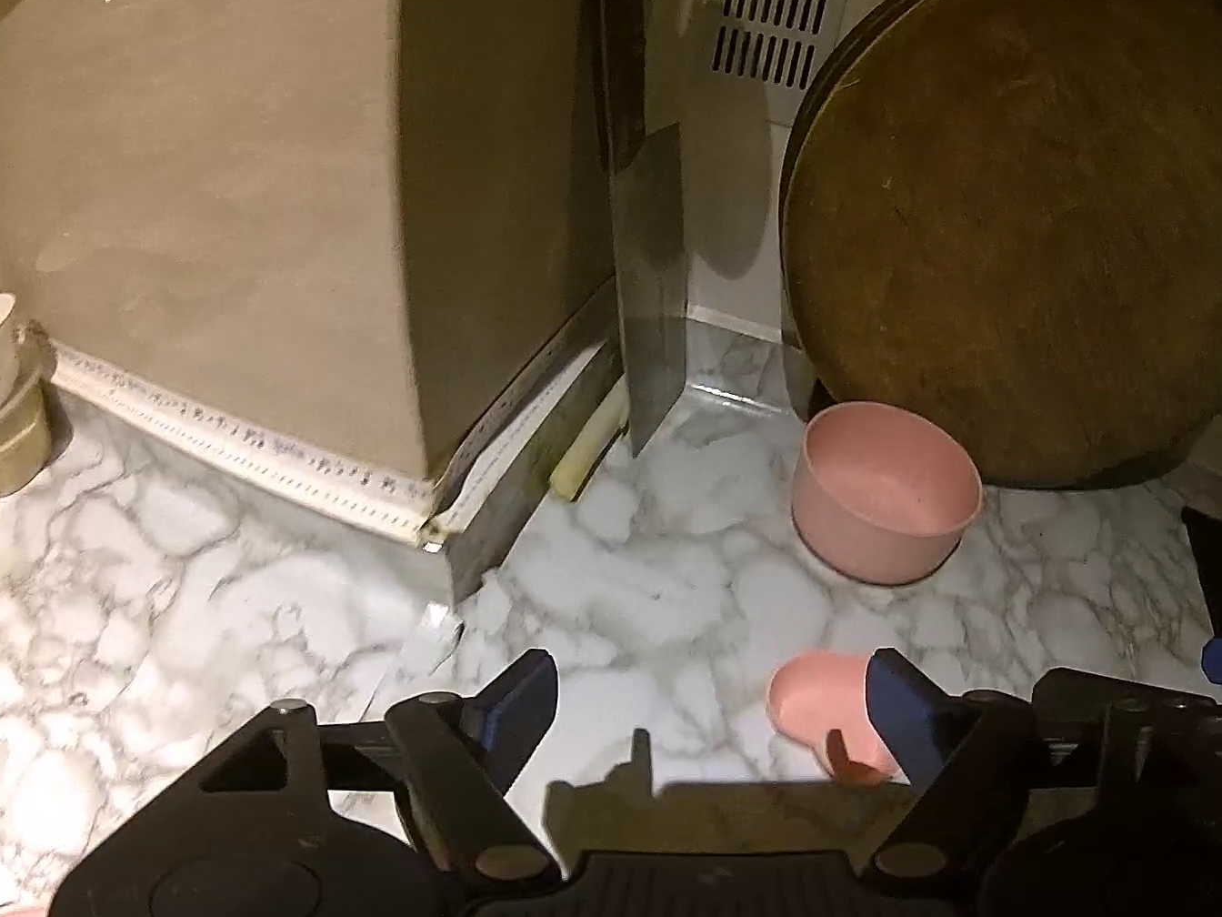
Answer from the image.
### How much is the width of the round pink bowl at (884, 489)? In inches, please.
It's about 4.4 inches across.

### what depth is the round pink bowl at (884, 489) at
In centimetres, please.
About 44.6 centimetres.

